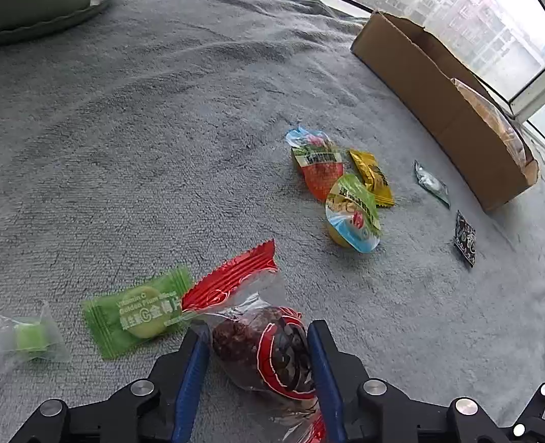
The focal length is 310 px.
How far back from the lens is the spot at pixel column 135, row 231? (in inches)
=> 5.2 inches
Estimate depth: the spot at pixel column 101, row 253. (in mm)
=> 120 millimetres
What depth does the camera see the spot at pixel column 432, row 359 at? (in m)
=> 0.161 metres
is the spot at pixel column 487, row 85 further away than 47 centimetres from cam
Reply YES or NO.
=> YES
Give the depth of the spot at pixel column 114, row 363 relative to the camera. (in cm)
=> 10.1 centimetres
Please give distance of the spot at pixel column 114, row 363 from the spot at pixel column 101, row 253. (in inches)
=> 1.9 inches
